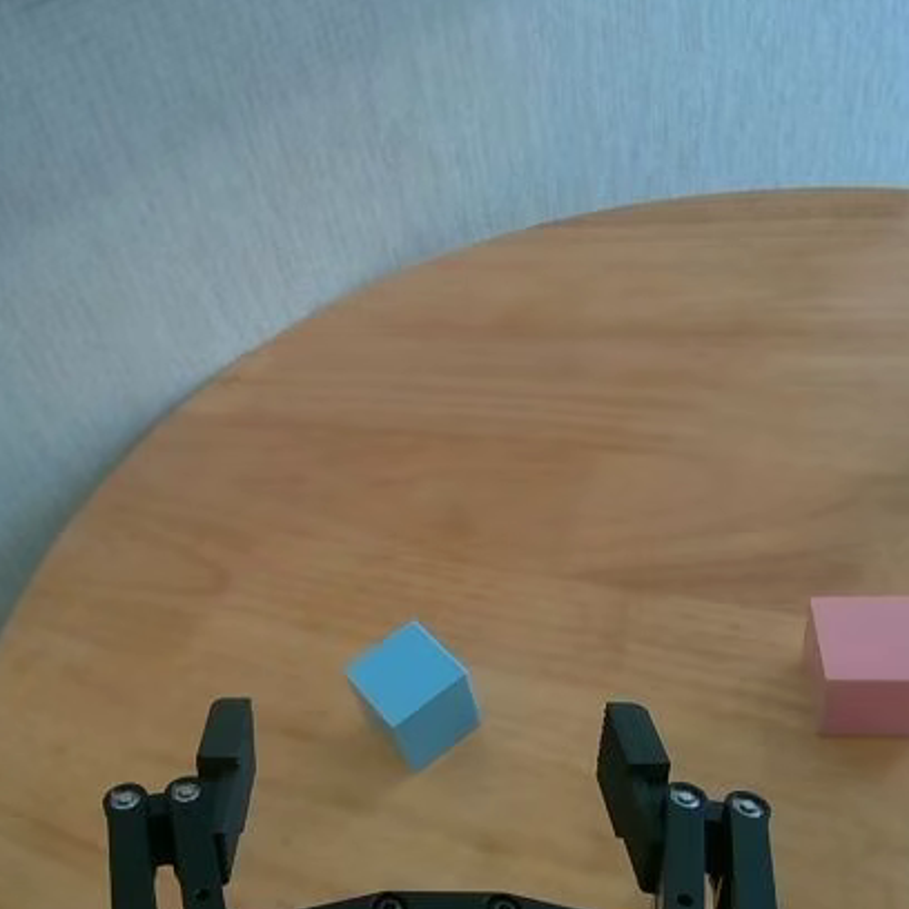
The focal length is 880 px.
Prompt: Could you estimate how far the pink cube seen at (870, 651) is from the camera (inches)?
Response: Somewhere near 9.8 in.

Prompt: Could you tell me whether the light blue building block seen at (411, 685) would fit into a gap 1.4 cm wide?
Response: no

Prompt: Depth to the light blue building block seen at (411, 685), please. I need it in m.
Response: 0.281 m from the camera.

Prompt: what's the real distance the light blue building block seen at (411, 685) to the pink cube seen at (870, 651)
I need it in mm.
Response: It's about 135 mm.

